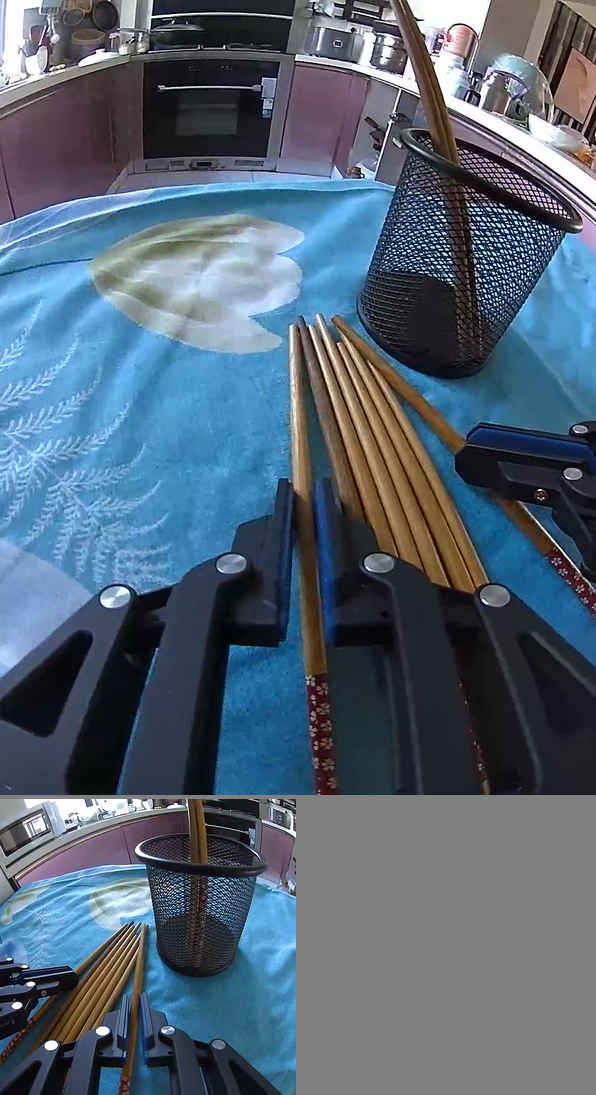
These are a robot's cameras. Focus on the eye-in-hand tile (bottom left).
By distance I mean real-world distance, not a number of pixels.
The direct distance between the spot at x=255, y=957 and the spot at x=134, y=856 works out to 1163 mm.
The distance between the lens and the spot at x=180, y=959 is 135 mm.
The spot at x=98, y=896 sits 251 mm from the camera.
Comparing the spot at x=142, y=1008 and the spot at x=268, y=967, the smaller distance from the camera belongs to the spot at x=142, y=1008.
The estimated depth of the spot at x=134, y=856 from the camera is 1070 mm.
